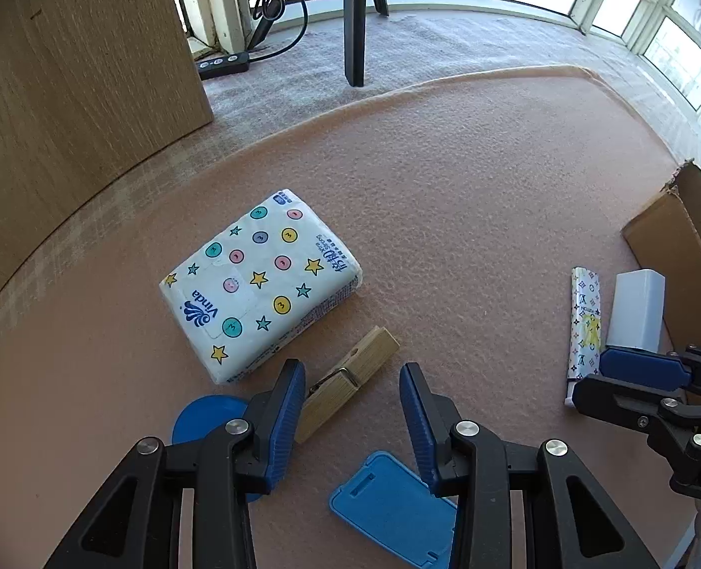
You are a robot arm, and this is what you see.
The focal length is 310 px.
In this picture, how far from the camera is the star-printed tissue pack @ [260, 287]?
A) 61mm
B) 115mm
B
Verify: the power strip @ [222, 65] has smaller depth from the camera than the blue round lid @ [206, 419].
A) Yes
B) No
B
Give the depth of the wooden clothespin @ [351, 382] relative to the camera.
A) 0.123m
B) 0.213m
A
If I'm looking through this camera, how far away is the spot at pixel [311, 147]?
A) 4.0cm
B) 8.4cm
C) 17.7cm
C
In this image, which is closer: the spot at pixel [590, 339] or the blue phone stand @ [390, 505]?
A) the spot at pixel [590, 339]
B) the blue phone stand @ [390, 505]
B
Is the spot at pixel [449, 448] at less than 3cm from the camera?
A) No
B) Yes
A
